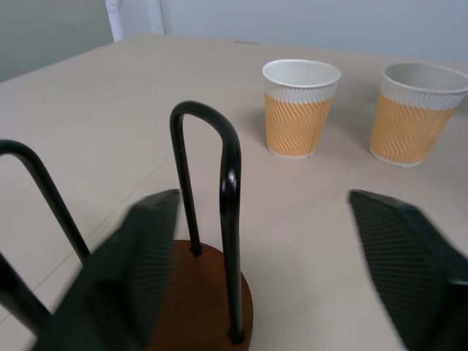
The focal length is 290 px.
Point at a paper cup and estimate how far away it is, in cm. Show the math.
Pixel: (288, 124)
Endpoints: (301, 60), (301, 158)
Size in pixels = 158 - 60 = 98 px
Physical size ≈ 10.1 cm
Distance = focal length · physical size / size in pixels = 290 · 10.1 / 98 = 29.9 cm
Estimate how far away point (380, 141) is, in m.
0.287
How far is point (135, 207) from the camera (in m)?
0.087
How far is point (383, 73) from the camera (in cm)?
26.1
